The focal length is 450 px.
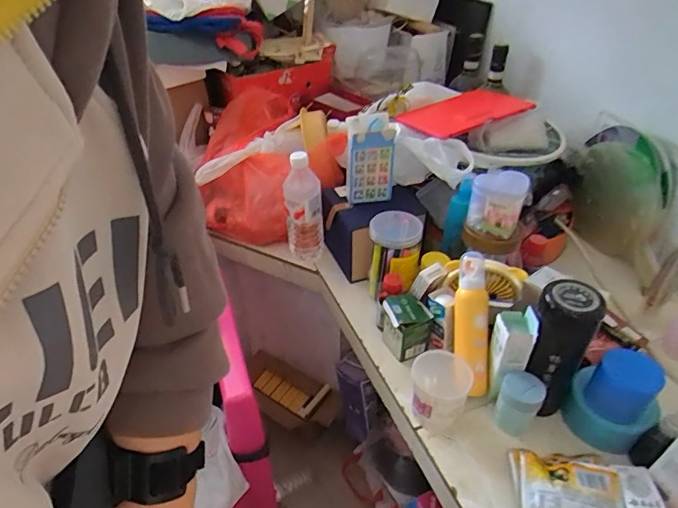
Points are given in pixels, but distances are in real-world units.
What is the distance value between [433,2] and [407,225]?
67.4 cm

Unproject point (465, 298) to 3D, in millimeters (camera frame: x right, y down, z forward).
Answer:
(175, 63, 651)

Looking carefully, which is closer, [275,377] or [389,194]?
[389,194]

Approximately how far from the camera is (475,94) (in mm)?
945

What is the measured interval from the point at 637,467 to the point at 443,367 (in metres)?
0.241

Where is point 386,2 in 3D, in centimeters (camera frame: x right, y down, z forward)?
(11.2, -61.3, 111.1)

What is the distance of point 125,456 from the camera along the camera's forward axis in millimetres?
322

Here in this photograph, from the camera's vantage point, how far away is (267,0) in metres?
0.983

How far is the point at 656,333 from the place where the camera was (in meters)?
0.753

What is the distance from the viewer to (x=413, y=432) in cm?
63.0

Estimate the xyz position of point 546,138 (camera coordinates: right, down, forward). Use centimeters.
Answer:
(37.7, -21.2, 86.5)

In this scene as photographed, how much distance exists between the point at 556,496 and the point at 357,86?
0.875 metres

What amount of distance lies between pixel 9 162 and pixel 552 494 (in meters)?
0.603

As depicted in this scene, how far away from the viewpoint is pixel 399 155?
82.2 cm

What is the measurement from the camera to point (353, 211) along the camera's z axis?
32.17 inches

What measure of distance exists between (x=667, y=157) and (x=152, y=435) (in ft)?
2.650

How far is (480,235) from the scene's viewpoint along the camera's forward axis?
70.9 centimetres

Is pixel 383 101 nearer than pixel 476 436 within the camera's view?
No

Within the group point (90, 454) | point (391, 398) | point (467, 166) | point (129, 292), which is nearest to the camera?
point (129, 292)

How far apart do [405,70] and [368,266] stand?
0.538 m

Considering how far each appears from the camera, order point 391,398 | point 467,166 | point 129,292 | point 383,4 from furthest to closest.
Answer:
point 383,4 → point 467,166 → point 391,398 → point 129,292

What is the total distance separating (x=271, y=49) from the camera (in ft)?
3.295
